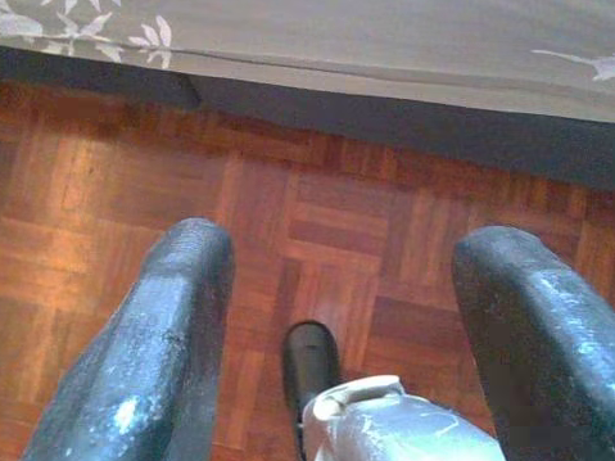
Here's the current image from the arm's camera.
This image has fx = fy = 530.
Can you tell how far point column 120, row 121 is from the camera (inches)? Approx. 27.2 inches.
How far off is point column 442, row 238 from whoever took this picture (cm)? Approx. 69.7 centimetres.
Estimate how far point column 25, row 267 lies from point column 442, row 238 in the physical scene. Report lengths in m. Approx. 0.561 metres.
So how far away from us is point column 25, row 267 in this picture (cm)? Approx. 69.0 centimetres.
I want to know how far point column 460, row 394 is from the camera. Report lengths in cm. Approx. 69.2 centimetres.
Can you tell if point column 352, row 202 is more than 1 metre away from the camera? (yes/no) No.
